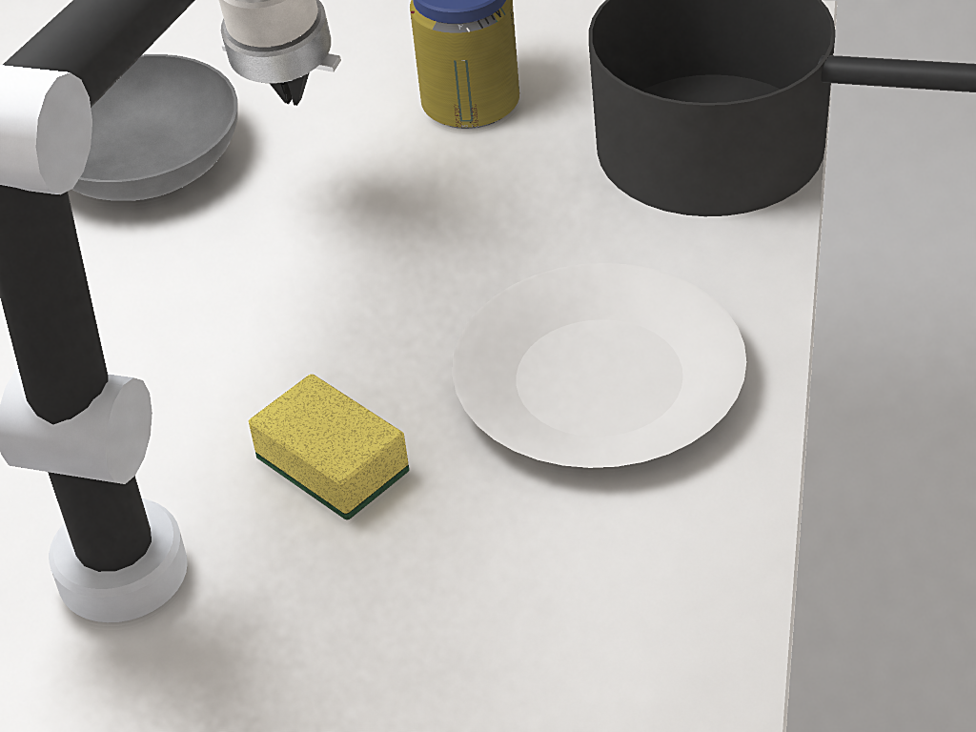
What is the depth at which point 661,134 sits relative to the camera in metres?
1.566

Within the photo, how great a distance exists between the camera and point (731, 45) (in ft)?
5.650

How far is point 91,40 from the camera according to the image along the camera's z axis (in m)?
1.187

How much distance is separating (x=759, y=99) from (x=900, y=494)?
3.142ft

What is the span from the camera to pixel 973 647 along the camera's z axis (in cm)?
220.2

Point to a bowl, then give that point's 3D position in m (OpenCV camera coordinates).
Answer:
(158, 129), at (-0.292, -0.210, 1.748)

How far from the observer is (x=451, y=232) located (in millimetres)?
1624

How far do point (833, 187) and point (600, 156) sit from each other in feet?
3.946

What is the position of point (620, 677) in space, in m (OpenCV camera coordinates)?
(0.087, 0.203, 1.287)

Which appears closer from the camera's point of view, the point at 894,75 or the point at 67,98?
the point at 67,98

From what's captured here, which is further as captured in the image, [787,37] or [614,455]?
[787,37]

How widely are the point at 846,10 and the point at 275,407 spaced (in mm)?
1914

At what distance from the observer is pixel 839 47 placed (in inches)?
119.52

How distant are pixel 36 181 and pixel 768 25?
0.785m

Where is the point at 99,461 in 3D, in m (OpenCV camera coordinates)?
(-0.245, 0.060, 1.242)

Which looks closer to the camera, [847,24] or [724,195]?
[724,195]

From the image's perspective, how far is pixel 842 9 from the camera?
310.8 centimetres

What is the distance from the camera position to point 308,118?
175.1cm

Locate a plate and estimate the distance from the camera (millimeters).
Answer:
[599, 365], 1492 millimeters
